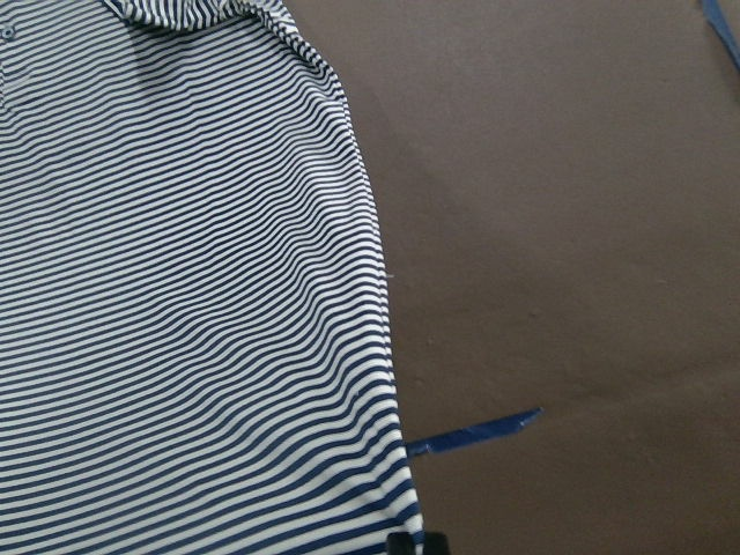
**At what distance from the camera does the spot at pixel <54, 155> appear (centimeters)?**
Approximately 36.0 centimeters.

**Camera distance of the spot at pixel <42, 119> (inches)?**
14.5 inches from the camera.

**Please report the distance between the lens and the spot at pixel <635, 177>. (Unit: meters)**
I'd estimate 0.328 meters.

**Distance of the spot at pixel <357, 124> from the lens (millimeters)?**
366 millimeters, roughly.

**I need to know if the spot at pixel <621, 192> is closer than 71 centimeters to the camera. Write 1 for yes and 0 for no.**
1

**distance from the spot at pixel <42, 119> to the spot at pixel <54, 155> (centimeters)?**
About 3.0 centimeters, straight-line.

